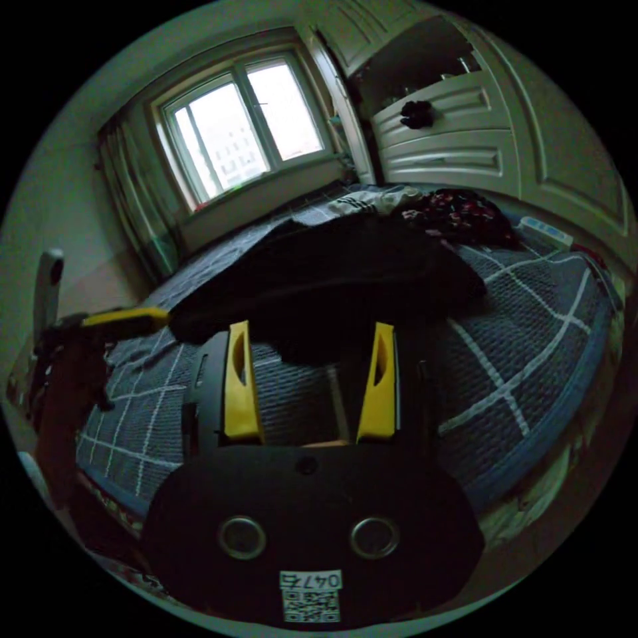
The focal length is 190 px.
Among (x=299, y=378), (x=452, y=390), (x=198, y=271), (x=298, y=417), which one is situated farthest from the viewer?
(x=198, y=271)

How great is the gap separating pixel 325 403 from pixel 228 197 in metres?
2.497

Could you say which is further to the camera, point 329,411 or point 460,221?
point 460,221

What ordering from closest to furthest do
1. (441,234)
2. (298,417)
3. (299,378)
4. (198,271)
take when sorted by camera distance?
1. (298,417)
2. (299,378)
3. (441,234)
4. (198,271)

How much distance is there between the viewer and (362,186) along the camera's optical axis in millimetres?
1560

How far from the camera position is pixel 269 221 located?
69.00 inches

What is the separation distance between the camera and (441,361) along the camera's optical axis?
239 mm

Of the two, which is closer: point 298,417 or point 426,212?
point 298,417

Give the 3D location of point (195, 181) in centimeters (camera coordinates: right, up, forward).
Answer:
(-164.9, 184.4, 174.6)

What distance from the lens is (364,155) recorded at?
47.88 inches

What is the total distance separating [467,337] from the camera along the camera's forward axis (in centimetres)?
24.6

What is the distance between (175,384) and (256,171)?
2639 mm

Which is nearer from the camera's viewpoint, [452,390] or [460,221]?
[452,390]

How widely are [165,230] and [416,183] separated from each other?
8.595 feet

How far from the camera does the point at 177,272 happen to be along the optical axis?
169.4 cm

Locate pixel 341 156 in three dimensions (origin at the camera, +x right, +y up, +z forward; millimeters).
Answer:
(259, 1921, 1686)

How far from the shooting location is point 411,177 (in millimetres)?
980

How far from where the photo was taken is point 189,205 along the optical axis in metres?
1.722

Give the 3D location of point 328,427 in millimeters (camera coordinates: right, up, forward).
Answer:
(12, -147, 233)

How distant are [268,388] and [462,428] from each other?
0.990 feet

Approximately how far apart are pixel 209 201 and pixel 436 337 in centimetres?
276.1

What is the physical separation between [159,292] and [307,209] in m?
1.617

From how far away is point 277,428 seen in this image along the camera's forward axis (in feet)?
0.822
